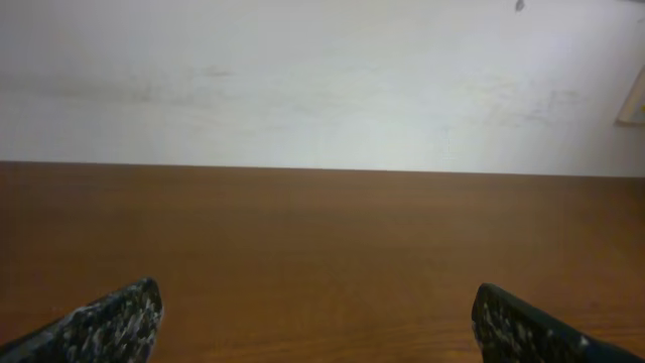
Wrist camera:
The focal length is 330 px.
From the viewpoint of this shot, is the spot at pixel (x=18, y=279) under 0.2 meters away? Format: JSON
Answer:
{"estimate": false}
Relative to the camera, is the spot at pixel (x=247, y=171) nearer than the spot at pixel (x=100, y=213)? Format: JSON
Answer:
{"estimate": false}
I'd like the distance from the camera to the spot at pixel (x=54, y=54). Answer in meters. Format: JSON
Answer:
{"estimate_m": 0.496}
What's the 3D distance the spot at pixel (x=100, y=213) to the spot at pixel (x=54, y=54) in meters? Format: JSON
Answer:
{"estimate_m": 0.265}
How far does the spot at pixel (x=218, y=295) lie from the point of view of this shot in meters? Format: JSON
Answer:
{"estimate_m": 0.339}
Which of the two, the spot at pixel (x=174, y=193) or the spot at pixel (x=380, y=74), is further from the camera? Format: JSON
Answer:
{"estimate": "spot at pixel (x=380, y=74)"}
